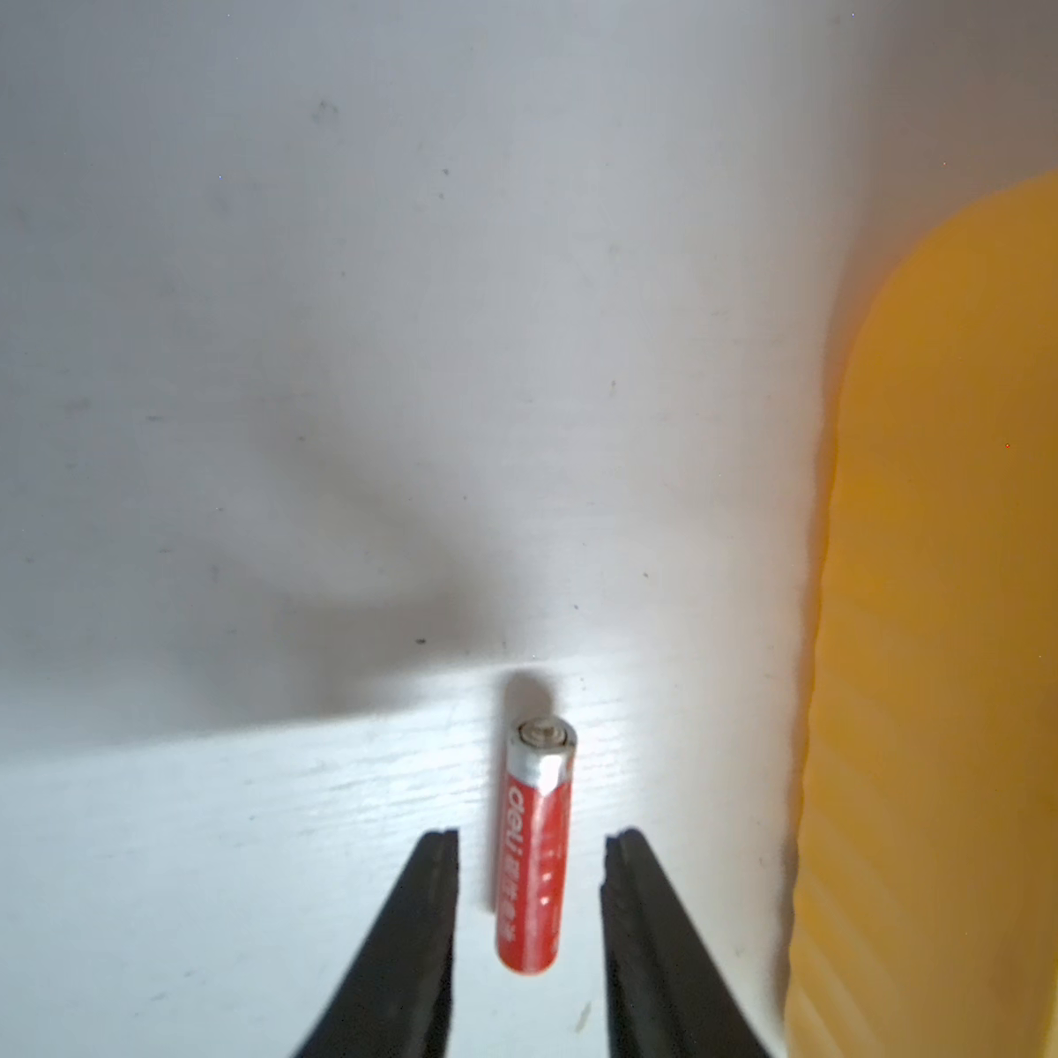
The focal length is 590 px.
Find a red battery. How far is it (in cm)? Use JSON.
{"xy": [532, 853], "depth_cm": 11.3}
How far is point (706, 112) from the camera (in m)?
0.104
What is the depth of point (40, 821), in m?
0.100
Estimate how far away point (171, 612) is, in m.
0.099
